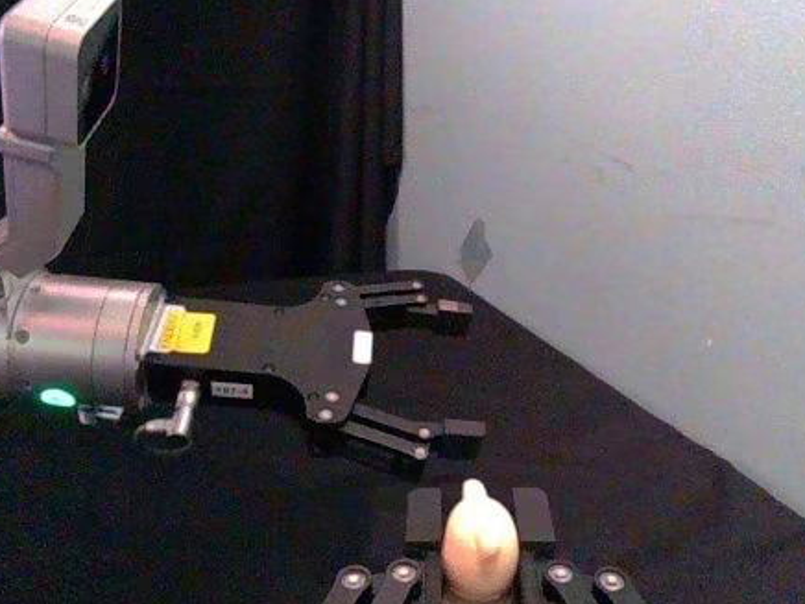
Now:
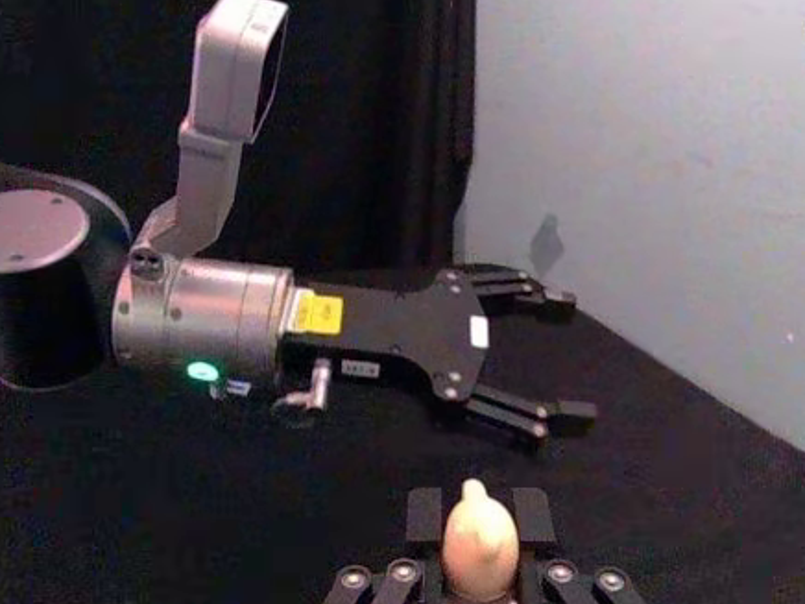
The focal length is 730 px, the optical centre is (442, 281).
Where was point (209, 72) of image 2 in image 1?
[17, 70]
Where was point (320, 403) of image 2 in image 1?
[182, 429]
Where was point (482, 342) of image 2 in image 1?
[365, 359]
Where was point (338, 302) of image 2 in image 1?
[211, 318]
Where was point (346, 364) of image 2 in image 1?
[216, 386]
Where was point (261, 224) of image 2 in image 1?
[179, 234]
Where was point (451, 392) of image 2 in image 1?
[326, 414]
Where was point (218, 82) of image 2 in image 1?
[30, 80]
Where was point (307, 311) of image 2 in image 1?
[174, 329]
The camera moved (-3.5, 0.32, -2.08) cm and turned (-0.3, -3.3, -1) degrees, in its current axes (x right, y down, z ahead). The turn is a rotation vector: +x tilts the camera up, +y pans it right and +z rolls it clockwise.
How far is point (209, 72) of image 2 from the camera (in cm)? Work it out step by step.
Match in image 1: (17, 70)
Lens distortion: small
With the camera's turn undone = (17, 70) rotated by (0.3, 3.3, 1) degrees = (75, 66)
Shift in x = 75 - 209 = -134 px
Pixels from centre = 75 - 442 = -367 px
Depth = (focal length * move right - pixels from centre * move ahead) / shift = (730 * (-3.5) - (-367) * (-2.08)) / (-134) = (-2555 - 763.36) / (-134) = -3318.36 / (-134) = 24.8 cm
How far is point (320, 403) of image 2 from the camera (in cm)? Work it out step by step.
Match in image 1: (182, 429)
Lens distortion: small
With the camera's turn undone = (182, 429) rotated by (0.3, 3.3, 1) degrees = (226, 418)
Shift in x = 226 - 320 = -94 px
Pixels from centre = 226 - 442 = -216 px
Depth = (focal length * move right - pixels from centre * move ahead) / shift = (730 * (-3.5) - (-216) * (-2.08)) / (-94) = (-2555 - 449.28) / (-94) = -3004.28 / (-94) = 32.0 cm
